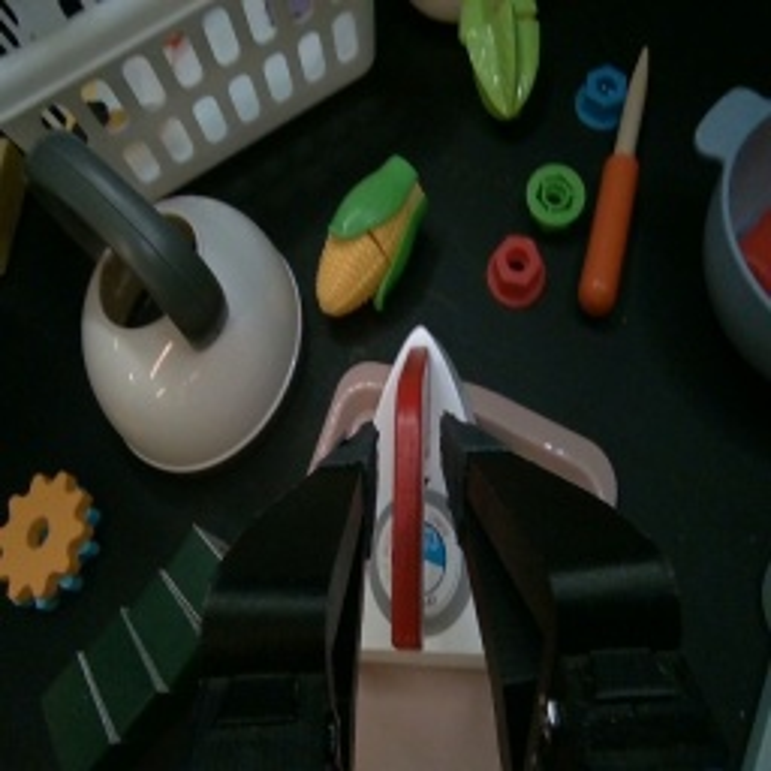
**If the photo were rotated 90 degrees clockwise, would the white kettle appear above or below the toy corn cob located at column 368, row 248?
a. above b. below**
a

**In a frame centered on the toy corn cob with image x pointing right, is the x coordinate of the white kettle negative or positive?
a. negative b. positive**
a

